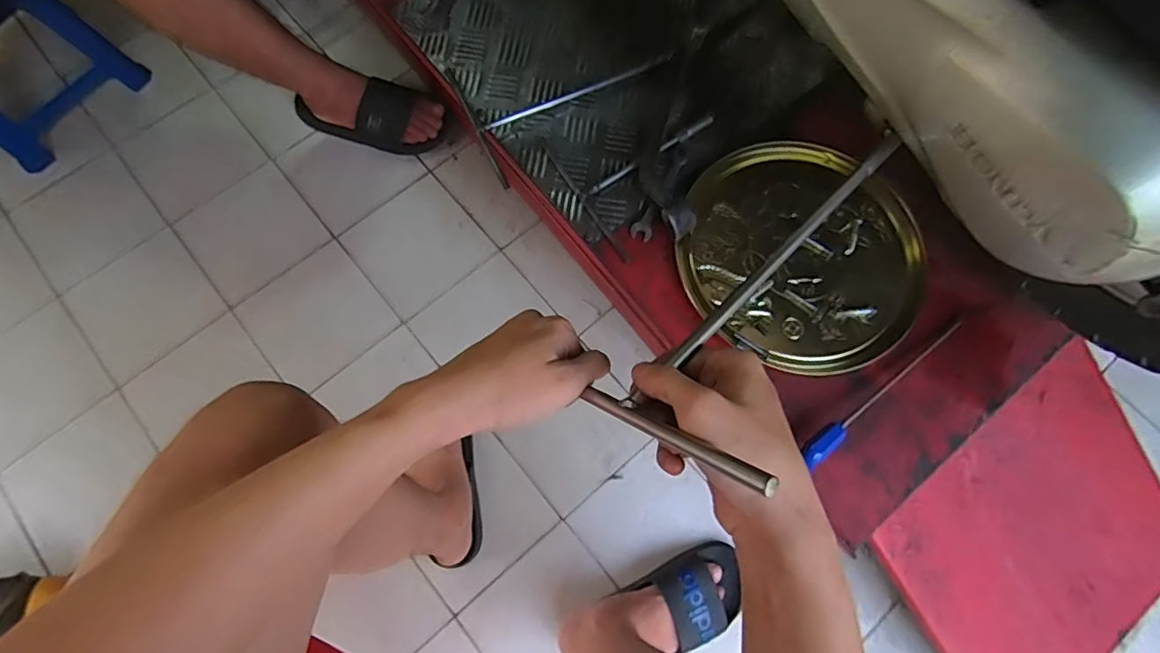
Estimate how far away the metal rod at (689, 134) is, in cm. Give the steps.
Endpoints: (658, 150), (714, 116)
True size ≈ 7.4 cm
Size in the image = √((714 − 658)² + (150 − 116)²) = 66 px
Focal length ≈ 570 px
Distance from the camera = focal length × true size ÷ size in the image = 570 × 7.4 ÷ 66 = 63.9 cm
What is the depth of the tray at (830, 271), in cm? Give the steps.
Endpoints: (674, 256), (925, 256)
True size ≈ 26.9 cm
Size in the image = 925 − 674 = 251 px
Distance from the camera = focal length × true size ÷ size in the image = 570 × 26.9 ÷ 251 = 61.1 cm
